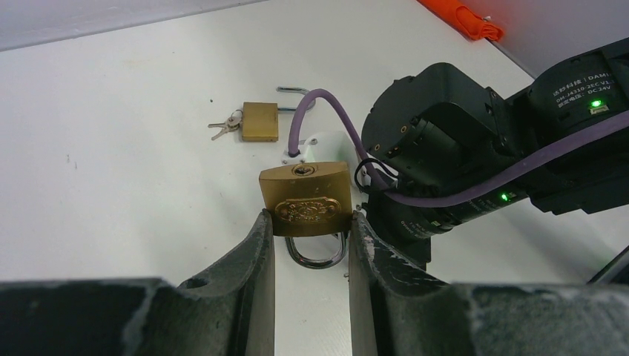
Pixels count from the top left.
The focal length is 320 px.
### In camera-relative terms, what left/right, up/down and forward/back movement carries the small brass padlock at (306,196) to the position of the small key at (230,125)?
Left: 0.121 m, up: 0.083 m, forward: 0.324 m

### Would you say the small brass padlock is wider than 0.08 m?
No

